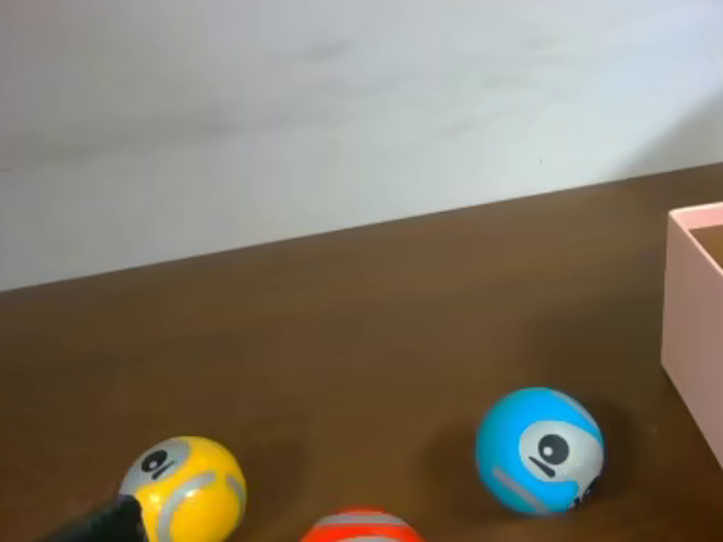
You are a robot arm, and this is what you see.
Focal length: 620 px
breadth of the blue ball located at 540,446: 56 mm.
